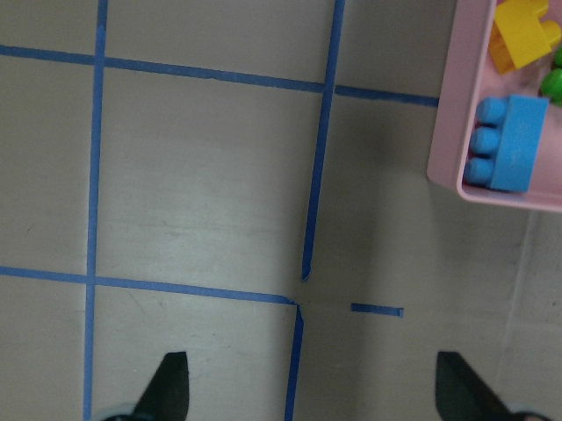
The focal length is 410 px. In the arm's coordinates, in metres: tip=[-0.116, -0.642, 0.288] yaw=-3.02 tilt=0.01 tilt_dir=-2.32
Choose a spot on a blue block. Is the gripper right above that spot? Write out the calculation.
Blue block: pixel (504, 144)
Going straight down, the gripper lands at: (294, 235)
Error right in the image ≈ 0.209 m
Error up in the image ≈ 0.094 m
Image right, in the arm's axes = (cos(yaw), sin(yaw)) = (cos(-3.02), sin(-3.02)) = (-0.993, -0.121)
Image up, in the arm's axes = (-sin(yaw), cos(yaw)) = (0.121, -0.993)
Move = error right × image right + error up × image up = 0.209 × (-0.993, -0.121) + 0.094 × (0.121, -0.993) = (-0.196, -0.119) m
Target = tip + move = (-0.116, -0.642) + (-0.196, -0.119) = (-0.312, -0.761) m
Distance to move = √((-0.196)² + (-0.119)²) = 0.229 m
Lined up (within 0.02 m)? 0.229 ≥ 0.02, so no
